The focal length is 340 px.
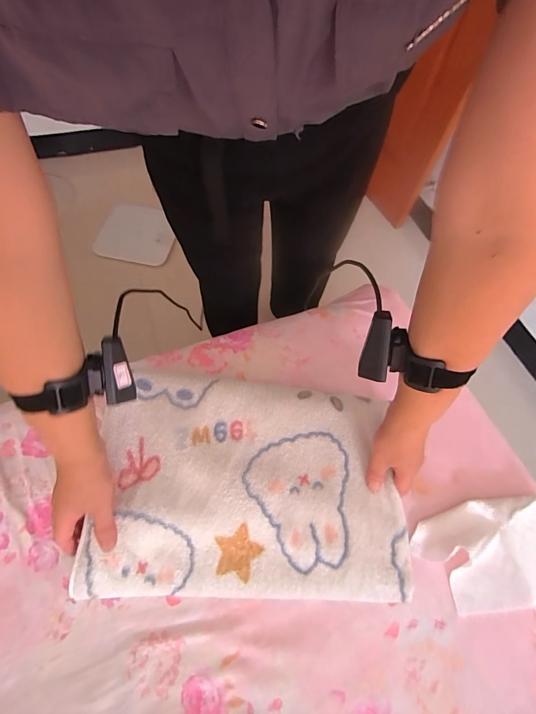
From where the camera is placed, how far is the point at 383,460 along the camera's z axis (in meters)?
0.39

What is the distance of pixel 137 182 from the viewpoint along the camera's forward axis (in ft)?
3.96

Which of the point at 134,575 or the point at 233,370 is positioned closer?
the point at 134,575

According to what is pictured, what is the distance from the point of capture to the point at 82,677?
1.241ft

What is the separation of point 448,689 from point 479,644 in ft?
0.20

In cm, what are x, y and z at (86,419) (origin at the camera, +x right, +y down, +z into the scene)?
(-18.3, 6.3, 34.5)

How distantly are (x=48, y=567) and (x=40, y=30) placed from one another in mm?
515

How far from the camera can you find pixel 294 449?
1.470ft

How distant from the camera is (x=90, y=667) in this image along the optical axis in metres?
0.38

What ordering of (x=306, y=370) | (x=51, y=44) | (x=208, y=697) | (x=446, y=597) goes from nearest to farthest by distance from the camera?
(x=51, y=44) < (x=208, y=697) < (x=446, y=597) < (x=306, y=370)

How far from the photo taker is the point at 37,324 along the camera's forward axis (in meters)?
0.28

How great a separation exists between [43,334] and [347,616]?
45.9 cm

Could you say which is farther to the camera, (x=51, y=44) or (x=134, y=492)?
(x=134, y=492)

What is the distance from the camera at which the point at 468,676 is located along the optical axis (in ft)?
1.31

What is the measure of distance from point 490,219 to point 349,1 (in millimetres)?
146

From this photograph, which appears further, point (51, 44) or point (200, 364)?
point (200, 364)

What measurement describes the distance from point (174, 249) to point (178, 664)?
3.864 ft

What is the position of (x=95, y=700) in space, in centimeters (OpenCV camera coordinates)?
(-18.6, 37.3, 37.0)

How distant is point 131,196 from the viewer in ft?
3.94

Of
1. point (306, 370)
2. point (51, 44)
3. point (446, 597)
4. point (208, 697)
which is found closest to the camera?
point (51, 44)

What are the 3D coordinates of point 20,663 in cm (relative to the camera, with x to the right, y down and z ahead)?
(-27.9, 34.5, 38.4)

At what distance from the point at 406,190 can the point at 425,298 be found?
4.225 ft

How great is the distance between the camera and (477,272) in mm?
247
